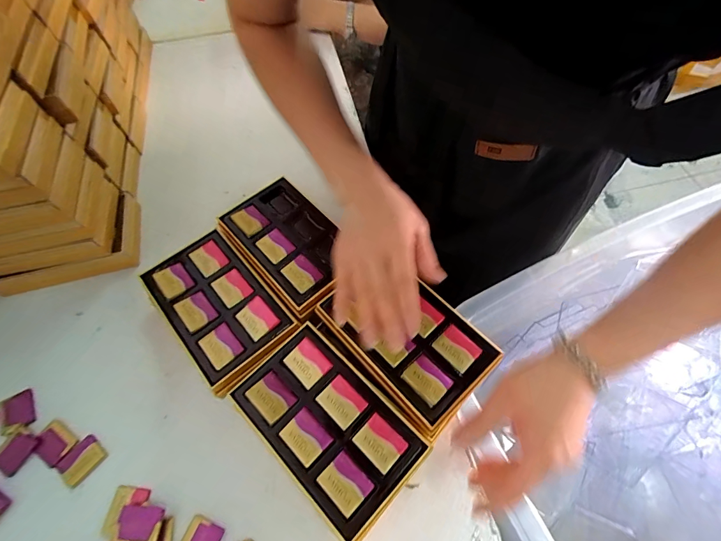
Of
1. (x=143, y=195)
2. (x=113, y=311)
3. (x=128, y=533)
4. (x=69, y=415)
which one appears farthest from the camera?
(x=143, y=195)

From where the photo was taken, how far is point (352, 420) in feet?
1.062

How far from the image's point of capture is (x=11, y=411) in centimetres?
39.0

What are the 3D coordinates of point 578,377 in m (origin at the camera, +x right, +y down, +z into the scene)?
(0.159, 0.078, 0.264)

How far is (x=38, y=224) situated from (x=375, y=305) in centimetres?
37.3

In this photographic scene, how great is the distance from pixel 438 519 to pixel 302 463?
14.5 centimetres

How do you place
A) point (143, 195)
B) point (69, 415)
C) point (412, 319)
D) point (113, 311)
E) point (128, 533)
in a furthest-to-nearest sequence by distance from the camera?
point (143, 195) → point (113, 311) → point (69, 415) → point (128, 533) → point (412, 319)

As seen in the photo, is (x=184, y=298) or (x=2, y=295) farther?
(x=2, y=295)

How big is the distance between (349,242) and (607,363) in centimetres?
23.3

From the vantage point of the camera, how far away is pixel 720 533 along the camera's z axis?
22.51 inches

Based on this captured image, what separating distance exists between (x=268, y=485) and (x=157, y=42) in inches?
32.58

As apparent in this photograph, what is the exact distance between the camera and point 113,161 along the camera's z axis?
49.6cm

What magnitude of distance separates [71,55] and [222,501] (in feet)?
1.770

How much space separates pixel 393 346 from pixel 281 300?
0.146m

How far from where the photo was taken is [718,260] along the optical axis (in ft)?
0.890

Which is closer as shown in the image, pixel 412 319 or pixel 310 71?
pixel 412 319

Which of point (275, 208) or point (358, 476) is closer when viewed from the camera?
point (358, 476)

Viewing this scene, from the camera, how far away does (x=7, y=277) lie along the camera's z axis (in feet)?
1.455

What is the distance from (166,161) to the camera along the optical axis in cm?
59.3

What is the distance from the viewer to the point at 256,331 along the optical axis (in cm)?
36.7

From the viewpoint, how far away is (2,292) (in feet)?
1.518

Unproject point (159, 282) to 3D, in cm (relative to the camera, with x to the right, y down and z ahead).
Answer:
(-21.8, 1.3, 39.4)

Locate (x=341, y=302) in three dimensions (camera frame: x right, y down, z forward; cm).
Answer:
(-1.7, 2.8, 32.2)
